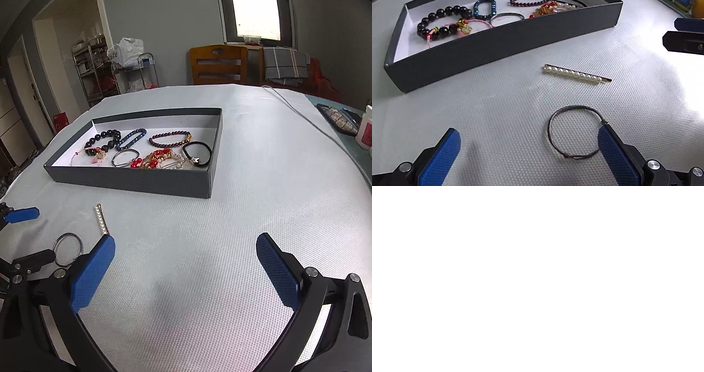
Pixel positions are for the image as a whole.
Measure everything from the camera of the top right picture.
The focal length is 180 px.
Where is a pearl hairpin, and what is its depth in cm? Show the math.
Pixel: (576, 74)
Opposite edges: (542, 68), (607, 82)
Apparent size = sqrt((607 - 542)^2 + (82 - 68)^2) = 66 px
Physical size ≈ 6.7 cm
Depth = focal length * physical size / apparent size = 180 * 6.7 / 66 = 18.3 cm
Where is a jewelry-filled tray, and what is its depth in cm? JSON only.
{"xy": [500, 40], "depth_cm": 17.1}
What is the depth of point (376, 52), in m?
0.21
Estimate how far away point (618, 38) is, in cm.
21.9
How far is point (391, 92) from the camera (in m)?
0.16
